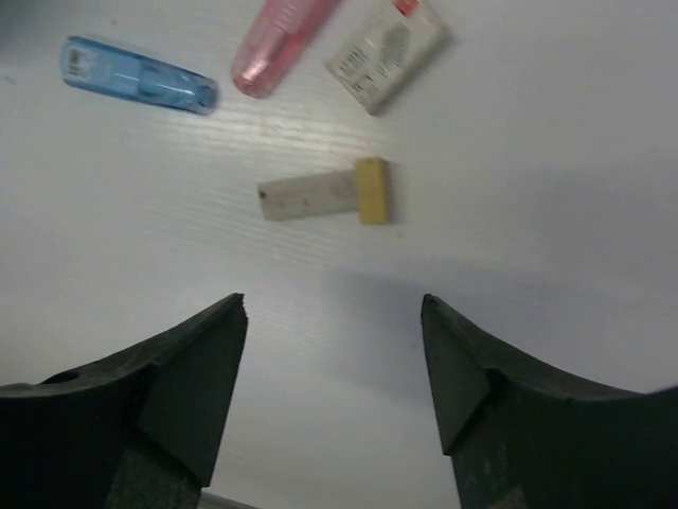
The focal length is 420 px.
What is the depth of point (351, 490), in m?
0.26
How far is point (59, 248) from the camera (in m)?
0.26
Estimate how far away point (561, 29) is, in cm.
19.5
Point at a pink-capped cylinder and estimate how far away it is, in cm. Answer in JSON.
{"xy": [283, 29], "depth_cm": 20.6}
